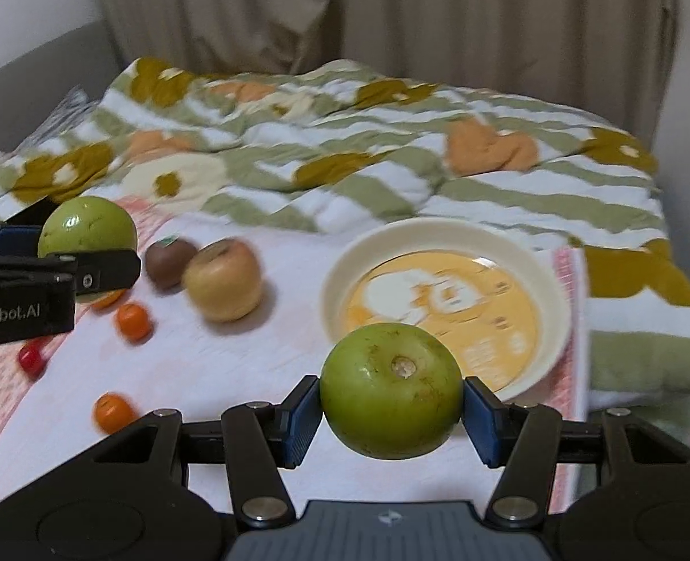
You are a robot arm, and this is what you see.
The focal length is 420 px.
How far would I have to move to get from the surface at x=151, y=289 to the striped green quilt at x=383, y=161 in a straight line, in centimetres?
55.1

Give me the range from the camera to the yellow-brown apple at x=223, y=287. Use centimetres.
33.7

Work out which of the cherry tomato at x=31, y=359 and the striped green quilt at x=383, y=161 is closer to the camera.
cherry tomato

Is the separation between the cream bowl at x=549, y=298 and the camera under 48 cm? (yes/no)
Yes

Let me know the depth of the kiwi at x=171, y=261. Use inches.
15.7

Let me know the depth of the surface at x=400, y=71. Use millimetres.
1400

